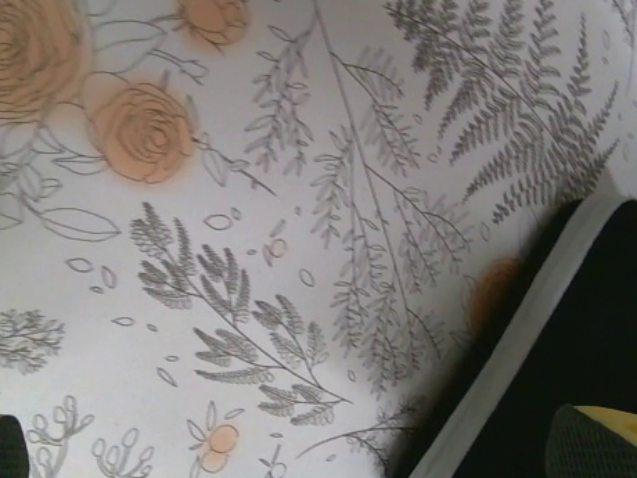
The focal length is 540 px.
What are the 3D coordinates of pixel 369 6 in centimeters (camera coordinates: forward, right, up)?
(18.0, 1.7, 7.7)

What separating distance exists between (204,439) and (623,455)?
0.13 m

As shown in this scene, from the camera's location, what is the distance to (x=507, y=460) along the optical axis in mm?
210

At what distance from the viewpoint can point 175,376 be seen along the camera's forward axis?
0.17m

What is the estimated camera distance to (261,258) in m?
0.17

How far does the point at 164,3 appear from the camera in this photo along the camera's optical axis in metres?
0.14

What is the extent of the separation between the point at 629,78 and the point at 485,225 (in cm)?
11.6

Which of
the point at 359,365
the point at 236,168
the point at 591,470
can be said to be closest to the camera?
the point at 591,470

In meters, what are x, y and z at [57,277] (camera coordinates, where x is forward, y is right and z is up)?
(0.140, -0.070, -0.010)

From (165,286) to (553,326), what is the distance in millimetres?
150

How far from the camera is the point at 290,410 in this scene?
0.19 meters

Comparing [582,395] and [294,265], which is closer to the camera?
[294,265]

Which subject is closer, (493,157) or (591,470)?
(591,470)

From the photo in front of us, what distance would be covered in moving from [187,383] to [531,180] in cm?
17.1

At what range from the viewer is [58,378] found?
0.477 feet

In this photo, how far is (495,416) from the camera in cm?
20.9

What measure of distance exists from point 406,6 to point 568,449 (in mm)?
151

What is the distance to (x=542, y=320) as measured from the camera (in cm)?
21.7

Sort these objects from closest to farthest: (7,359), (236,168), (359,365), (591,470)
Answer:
1. (591,470)
2. (7,359)
3. (236,168)
4. (359,365)

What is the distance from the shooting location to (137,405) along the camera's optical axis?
161 mm

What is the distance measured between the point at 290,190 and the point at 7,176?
8.3 cm

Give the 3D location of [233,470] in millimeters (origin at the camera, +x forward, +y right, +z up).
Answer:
(186, -30, -80)

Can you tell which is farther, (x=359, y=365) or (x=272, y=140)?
(x=359, y=365)
